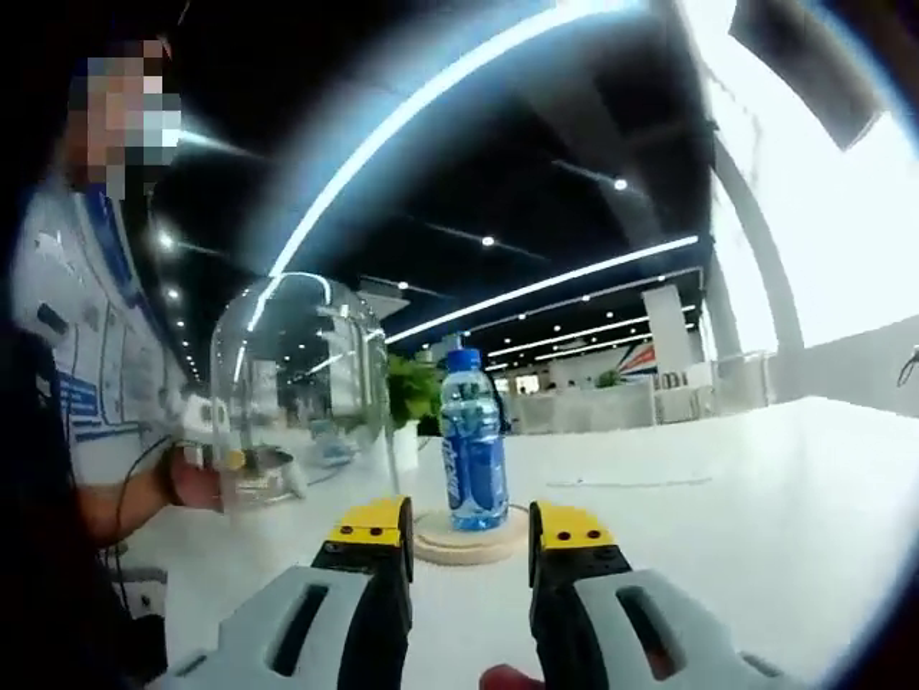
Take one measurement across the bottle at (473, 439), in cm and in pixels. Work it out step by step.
Physical size: about 6.5 cm
Edges: (443, 442), (502, 437)
Apparent size = sqrt((502 - 443)^2 + (442 - 437)^2) = 59 px
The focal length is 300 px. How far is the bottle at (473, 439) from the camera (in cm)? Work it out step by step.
Distance from the camera = focal length * physical size / apparent size = 300 * 6.5 / 59 = 33.1 cm
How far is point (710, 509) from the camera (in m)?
0.229
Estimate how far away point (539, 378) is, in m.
4.651
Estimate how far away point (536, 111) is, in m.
1.765
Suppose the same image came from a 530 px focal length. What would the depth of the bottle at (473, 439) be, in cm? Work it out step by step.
Distance from the camera = focal length * physical size / apparent size = 530 * 6.5 / 59 = 58.4 cm
